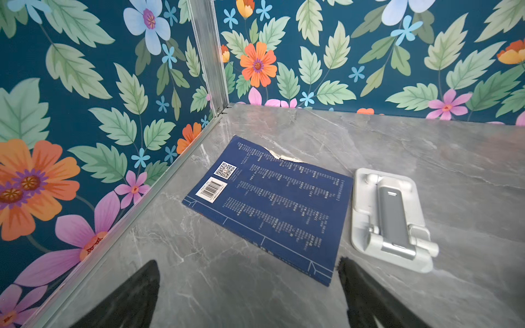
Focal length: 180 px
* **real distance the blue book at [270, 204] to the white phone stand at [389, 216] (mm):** 121
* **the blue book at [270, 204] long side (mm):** 185
